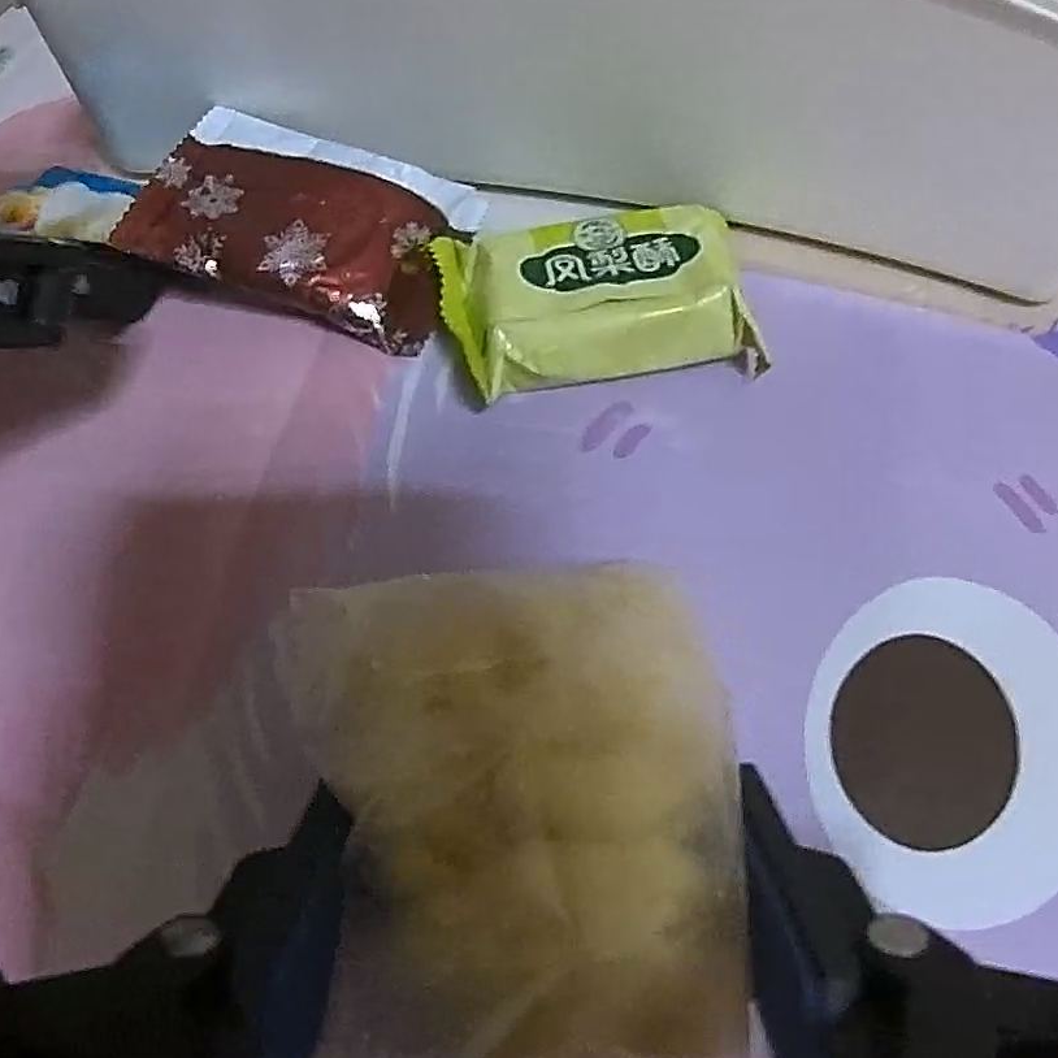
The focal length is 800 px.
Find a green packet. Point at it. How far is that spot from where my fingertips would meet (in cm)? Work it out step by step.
Where the fingertips would meet: at (545, 795), depth ≈ 12.9 cm
Green packet: at (612, 293), depth ≈ 15.4 cm
Ahead = object depth − fingertip depth = 15.4 − 12.9 = 2.5 cm
Right of the fingertips ≈ 1.4 cm
Down from the fingertips ≈ -9.4 cm
Distance = √(ahead² + right² + down²) = √(2.5² + 1.4² + (-9.4)²) = 9.8 cm
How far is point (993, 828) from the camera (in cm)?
12.3
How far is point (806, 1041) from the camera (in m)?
0.072
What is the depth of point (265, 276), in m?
0.162
